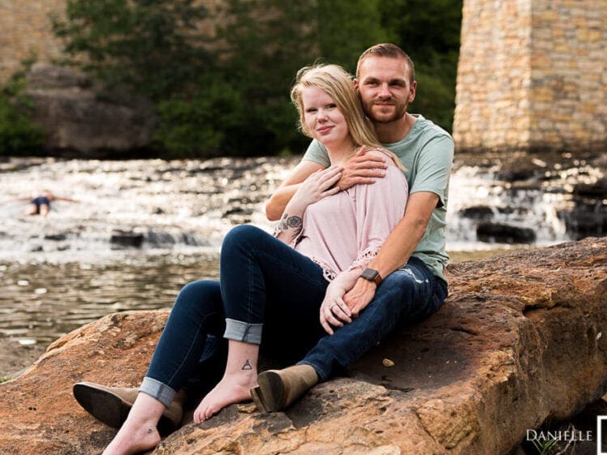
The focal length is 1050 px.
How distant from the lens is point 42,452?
3109 millimetres

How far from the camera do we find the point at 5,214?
15272 mm

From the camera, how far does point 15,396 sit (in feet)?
11.5

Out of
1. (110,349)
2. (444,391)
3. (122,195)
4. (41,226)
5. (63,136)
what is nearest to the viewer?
(444,391)

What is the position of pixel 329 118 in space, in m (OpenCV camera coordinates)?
(0.08, -0.34, 3.31)

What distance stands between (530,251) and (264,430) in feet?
6.12

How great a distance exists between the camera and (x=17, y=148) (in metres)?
26.5

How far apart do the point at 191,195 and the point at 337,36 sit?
1372 centimetres

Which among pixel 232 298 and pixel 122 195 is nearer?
pixel 232 298

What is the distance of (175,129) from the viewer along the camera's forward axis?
26919 mm

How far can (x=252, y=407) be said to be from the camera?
9.80ft

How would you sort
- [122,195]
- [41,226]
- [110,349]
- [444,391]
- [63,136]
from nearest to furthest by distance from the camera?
1. [444,391]
2. [110,349]
3. [41,226]
4. [122,195]
5. [63,136]

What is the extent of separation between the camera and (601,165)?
51.7 feet

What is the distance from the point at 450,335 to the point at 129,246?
10170 mm

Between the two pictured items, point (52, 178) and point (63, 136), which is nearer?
point (52, 178)

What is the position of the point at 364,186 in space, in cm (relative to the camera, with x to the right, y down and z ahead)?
(19, -13, 322)

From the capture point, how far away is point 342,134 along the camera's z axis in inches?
131

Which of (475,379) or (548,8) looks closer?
(475,379)

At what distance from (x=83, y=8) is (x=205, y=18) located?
3.39 meters

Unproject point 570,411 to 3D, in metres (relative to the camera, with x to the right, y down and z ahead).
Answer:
(0.90, 0.62, 3.52)

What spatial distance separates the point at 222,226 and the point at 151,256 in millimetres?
2108

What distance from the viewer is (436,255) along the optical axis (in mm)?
3325

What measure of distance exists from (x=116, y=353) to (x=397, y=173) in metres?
1.29
